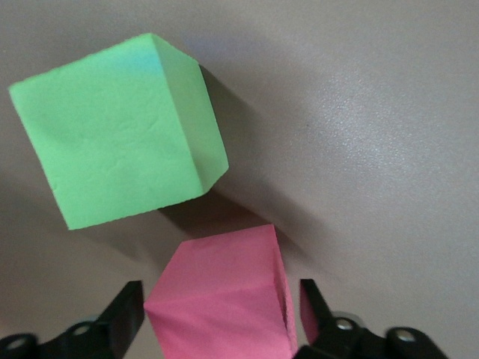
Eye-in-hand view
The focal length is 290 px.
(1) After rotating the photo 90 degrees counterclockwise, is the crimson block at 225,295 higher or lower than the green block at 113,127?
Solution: Higher.
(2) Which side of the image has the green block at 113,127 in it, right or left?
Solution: Left.
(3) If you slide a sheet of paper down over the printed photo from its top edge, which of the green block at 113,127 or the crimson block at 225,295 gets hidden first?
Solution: The green block.
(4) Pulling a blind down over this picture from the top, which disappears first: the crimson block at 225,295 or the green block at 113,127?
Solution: The green block.
